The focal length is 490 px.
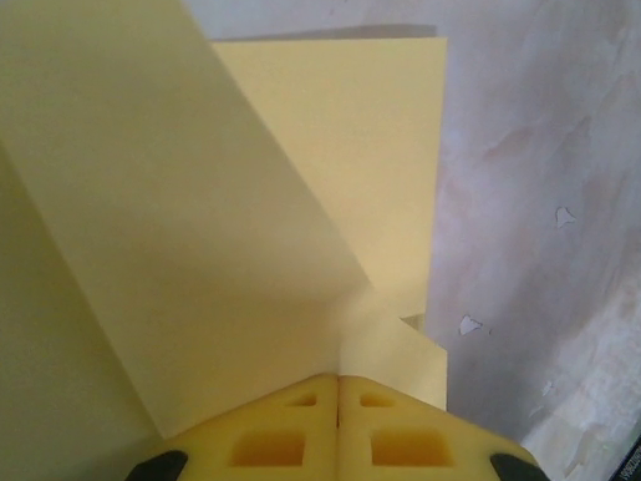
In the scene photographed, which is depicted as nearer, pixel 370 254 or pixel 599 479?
pixel 370 254

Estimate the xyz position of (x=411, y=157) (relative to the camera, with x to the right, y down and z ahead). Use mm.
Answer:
(17, -15, 91)

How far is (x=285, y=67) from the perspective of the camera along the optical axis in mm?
67

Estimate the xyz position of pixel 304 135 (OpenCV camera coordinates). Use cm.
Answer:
(-0.2, -1.6, 7.3)

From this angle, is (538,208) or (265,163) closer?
(265,163)

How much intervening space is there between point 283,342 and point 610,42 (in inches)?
5.10

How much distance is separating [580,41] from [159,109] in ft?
0.38

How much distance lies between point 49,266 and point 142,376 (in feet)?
0.07

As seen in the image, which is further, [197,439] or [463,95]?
[463,95]

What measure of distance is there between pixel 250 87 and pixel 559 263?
130 millimetres

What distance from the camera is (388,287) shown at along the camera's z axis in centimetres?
9.8

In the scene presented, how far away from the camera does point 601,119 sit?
0.485 ft

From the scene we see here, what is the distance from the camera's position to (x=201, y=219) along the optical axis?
0.07 metres

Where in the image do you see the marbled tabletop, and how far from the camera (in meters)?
(590, 143), 0.147 meters

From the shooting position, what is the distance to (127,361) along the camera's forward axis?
0.07 meters

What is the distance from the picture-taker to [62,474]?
6.3cm

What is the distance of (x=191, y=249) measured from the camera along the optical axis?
6.7 cm

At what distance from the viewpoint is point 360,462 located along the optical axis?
0.06 metres
